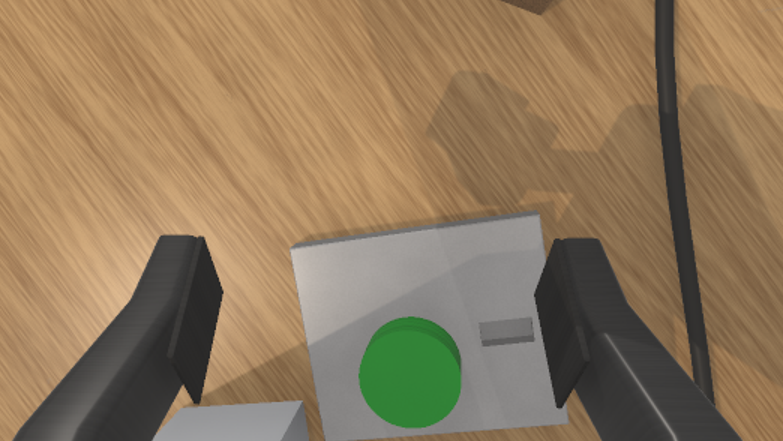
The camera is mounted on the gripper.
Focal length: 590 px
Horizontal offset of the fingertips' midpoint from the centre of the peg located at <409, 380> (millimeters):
59 mm
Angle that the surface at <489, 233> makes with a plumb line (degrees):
90°
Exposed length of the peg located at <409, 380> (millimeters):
14 mm
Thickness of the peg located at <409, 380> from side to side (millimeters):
37 mm
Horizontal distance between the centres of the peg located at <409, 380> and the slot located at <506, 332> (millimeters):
37 mm
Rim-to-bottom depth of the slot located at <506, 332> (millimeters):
6 mm
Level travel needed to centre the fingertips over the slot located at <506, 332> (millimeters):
58 mm
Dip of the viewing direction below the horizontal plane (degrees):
77°
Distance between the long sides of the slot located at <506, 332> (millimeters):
9 mm
